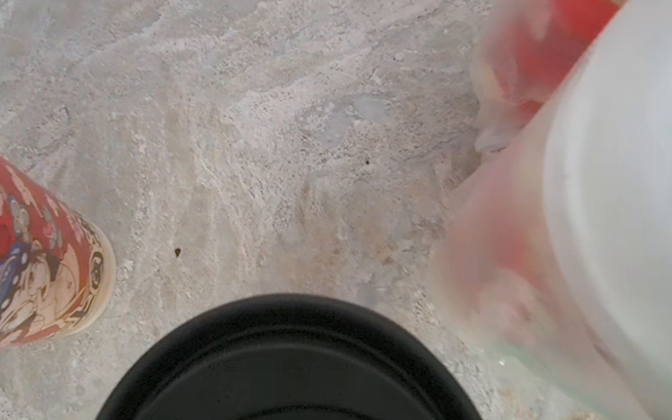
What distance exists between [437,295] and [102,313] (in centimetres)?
17.3

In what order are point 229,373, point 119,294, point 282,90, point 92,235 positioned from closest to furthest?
point 229,373 → point 92,235 → point 119,294 → point 282,90

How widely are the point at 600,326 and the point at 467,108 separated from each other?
7.79 inches

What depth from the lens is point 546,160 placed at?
5.17 inches

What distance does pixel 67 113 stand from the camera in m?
0.296

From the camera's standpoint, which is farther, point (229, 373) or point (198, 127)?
point (198, 127)

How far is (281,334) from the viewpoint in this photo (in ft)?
0.358

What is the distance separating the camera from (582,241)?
0.119m

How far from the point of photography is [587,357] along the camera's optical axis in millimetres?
145

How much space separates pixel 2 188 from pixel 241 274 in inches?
5.41

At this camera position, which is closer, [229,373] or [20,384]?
[229,373]

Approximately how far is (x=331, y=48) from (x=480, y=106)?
0.281 feet

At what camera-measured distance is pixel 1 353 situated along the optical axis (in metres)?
0.271

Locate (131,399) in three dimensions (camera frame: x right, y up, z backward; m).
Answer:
(-0.041, -0.035, -0.105)

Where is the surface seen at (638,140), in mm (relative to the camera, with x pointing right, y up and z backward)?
(55, 12, -107)

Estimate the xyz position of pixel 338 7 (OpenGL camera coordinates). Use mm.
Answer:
(-1, 106, -313)

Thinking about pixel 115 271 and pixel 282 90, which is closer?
pixel 115 271

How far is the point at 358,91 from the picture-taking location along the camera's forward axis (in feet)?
1.000

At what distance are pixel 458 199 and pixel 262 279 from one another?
0.361 ft

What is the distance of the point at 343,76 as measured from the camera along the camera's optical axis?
30.6 cm

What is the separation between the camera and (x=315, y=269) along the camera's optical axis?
286 millimetres

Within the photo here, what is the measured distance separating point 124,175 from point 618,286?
0.812 feet

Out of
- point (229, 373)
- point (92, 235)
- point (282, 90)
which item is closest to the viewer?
point (229, 373)
